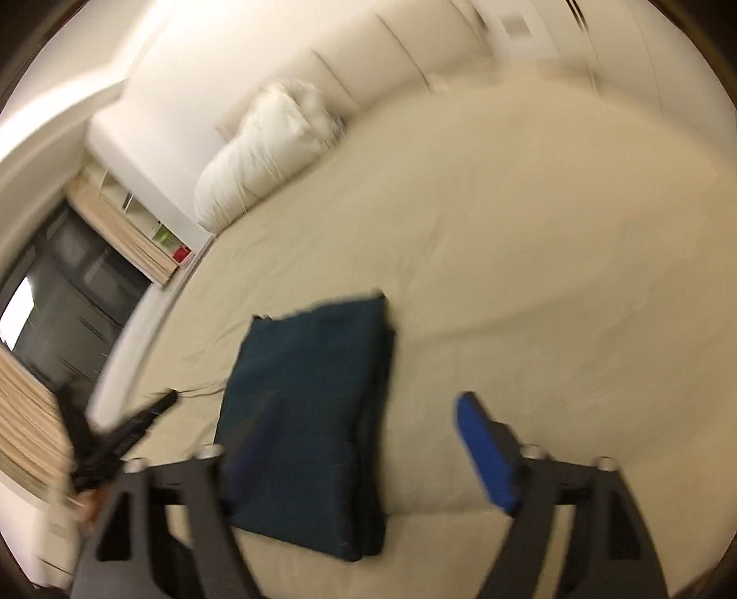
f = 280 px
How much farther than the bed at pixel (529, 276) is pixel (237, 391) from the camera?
about 0.097m

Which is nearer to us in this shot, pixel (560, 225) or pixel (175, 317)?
pixel (560, 225)

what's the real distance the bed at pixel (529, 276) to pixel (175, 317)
about 1.210m

